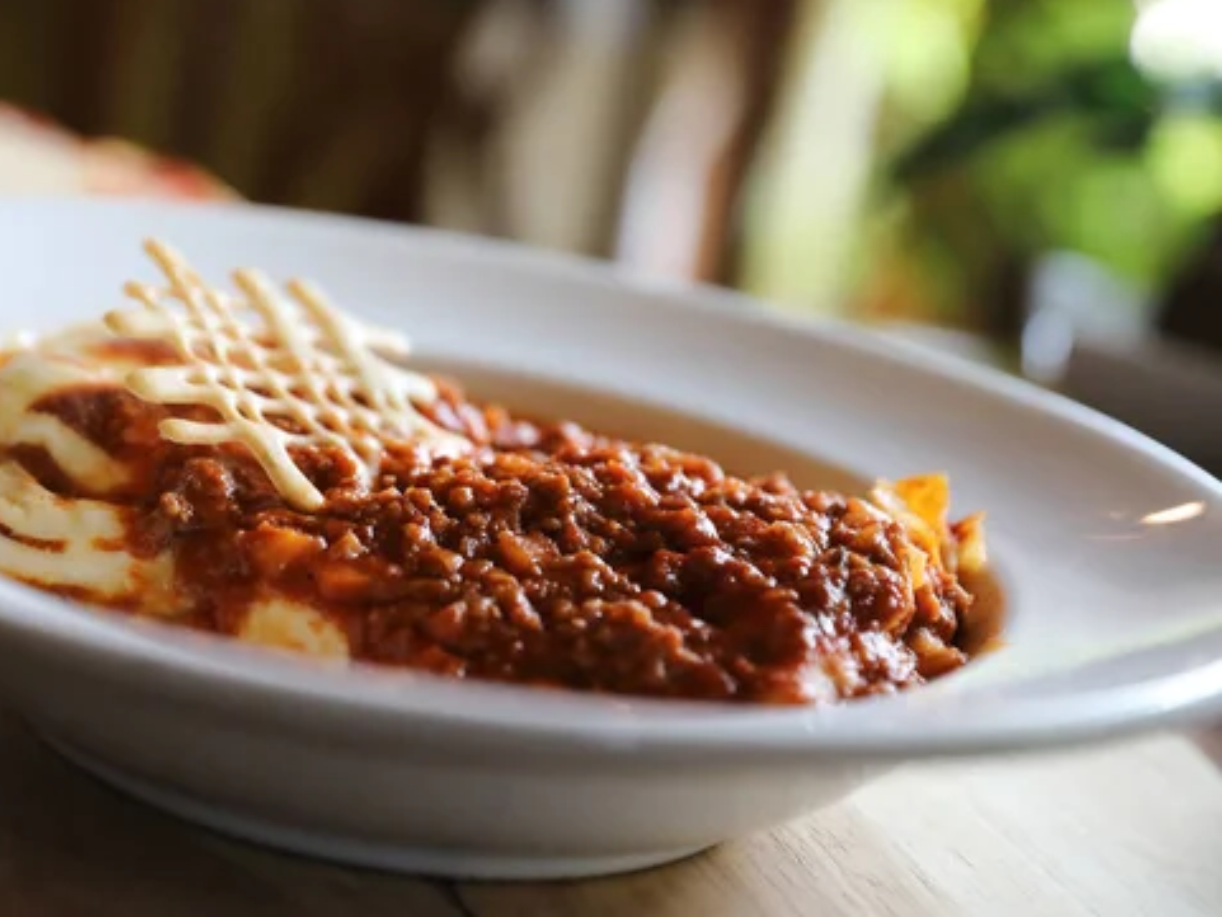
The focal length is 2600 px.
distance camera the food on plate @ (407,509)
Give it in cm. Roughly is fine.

37 cm from the camera.

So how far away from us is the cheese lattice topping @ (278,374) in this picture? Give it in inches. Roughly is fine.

About 17 in from the camera.

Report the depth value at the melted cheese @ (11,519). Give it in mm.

382 mm or so.

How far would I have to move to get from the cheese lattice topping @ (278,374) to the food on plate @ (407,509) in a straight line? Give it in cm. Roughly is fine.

The distance is about 6 cm.

